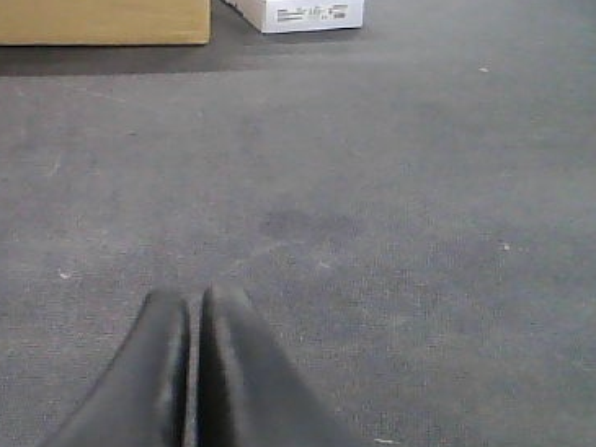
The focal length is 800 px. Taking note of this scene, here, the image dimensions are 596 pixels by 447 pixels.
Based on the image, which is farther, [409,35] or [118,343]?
[409,35]

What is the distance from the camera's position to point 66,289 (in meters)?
0.461

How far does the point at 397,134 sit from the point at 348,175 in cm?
10.7

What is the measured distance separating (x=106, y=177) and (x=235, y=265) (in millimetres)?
164

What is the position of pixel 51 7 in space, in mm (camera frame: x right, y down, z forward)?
(-289, -254, 909)

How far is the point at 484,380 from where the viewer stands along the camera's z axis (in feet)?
1.356

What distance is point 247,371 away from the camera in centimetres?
9.3

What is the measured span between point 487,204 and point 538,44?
48.5cm

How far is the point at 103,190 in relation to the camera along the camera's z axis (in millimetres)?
584

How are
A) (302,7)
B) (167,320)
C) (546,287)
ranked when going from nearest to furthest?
(167,320), (546,287), (302,7)

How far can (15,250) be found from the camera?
1.631 ft

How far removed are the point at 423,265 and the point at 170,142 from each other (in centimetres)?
26.3

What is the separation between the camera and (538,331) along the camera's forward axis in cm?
45.2

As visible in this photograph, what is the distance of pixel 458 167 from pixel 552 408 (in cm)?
28.2

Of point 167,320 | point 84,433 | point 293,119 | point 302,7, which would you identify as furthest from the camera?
point 302,7

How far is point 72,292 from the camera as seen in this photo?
0.458 metres

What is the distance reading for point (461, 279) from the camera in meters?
0.496

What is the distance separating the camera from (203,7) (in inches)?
37.05

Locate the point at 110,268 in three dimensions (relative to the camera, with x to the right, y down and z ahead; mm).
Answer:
(-114, 28, 485)

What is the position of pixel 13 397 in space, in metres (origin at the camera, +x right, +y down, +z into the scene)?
(-0.133, 0.082, 0.377)

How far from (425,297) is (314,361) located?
0.298 ft

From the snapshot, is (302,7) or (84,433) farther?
(302,7)

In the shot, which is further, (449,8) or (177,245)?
(449,8)
